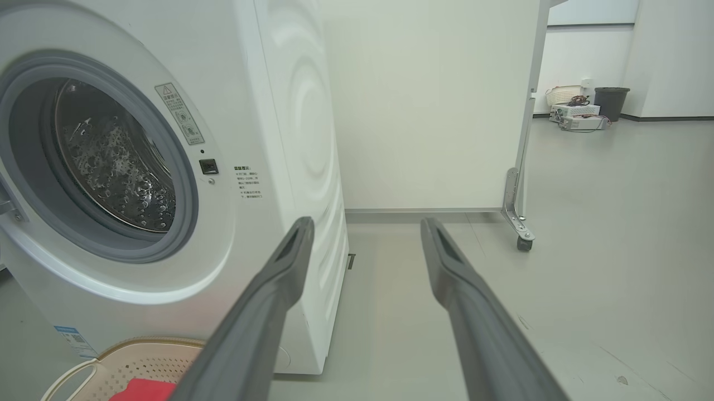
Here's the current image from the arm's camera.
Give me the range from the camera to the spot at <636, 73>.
261.3 cm
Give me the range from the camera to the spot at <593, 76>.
289.6 cm
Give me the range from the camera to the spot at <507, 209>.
100.2 cm
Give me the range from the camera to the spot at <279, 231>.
39.3 cm
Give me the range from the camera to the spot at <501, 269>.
83.4 cm
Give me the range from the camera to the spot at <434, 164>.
95.2 cm
